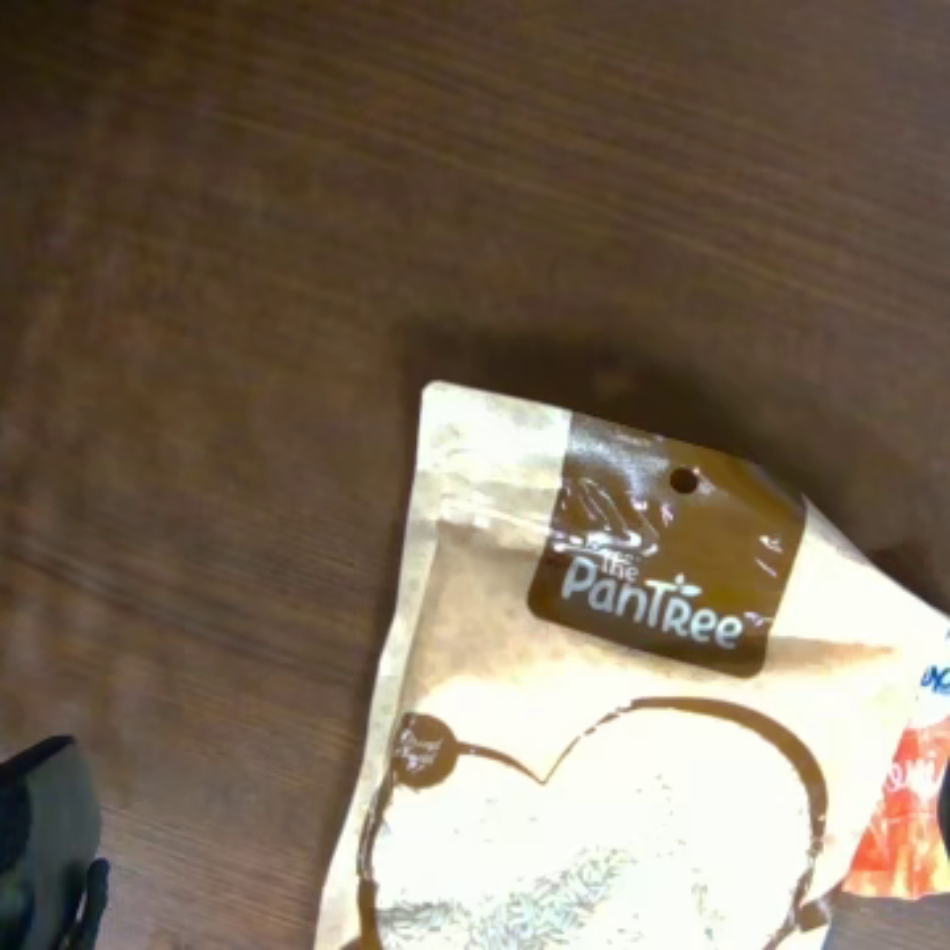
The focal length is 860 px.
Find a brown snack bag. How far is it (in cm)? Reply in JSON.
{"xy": [655, 650], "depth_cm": 24.6}
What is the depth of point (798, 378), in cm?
27.2
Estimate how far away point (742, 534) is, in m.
0.24
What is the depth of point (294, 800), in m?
0.27
